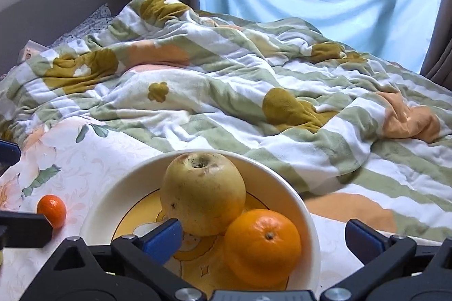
Q: Scanning the photo from top to bottom, which of the apple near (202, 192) or the orange near (261, 244) would you reach first?
A: The apple
Q: Would you need to subtract from the bowl near (130, 207)'s x-coordinate to reach the centre's x?
A: No
